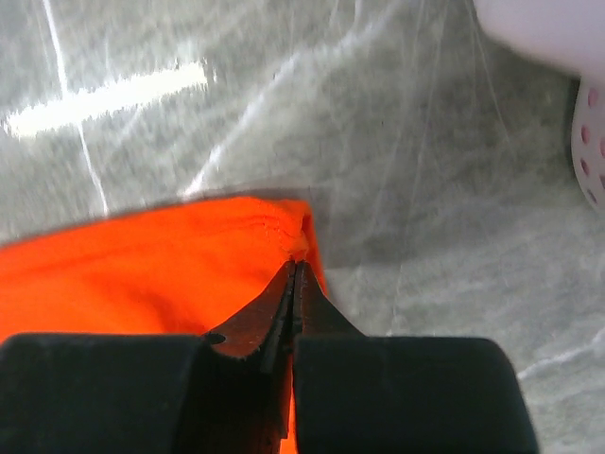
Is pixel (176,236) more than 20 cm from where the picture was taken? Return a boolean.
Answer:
False
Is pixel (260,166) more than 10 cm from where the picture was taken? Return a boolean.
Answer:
True
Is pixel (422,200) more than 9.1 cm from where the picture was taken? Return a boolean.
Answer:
True
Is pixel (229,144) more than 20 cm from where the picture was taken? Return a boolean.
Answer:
False
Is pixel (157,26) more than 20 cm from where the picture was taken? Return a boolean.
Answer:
False
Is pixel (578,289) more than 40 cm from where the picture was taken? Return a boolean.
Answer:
False
